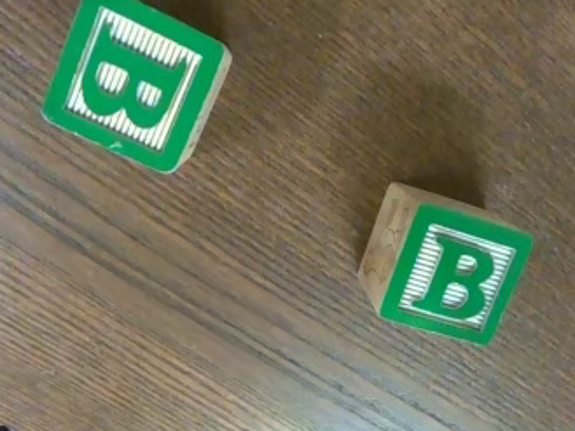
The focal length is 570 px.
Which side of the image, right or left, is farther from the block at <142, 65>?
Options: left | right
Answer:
right
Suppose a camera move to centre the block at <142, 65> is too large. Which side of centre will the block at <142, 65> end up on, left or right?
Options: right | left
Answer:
right
